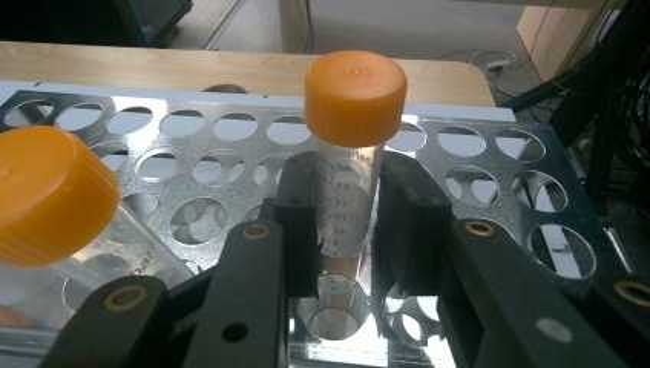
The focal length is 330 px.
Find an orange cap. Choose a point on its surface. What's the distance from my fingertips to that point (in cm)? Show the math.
Where the fingertips would meet: at (350, 203), depth ≈ 11.2 cm
Orange cap: at (60, 186), depth ≈ 4.8 cm
Forward = object depth − fingertip depth = 4.8 − 11.2 = -6.4 cm
Right of the fingertips ≈ -4.7 cm
Down from the fingertips ≈ -0.6 cm
Total distance = √(forward² + right² + down²) = √((-6.4)² + (-4.7)² + (-0.6)²) = 8.0 cm
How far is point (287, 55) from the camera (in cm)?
35.3
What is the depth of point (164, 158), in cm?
12.9
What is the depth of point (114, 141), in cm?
13.5
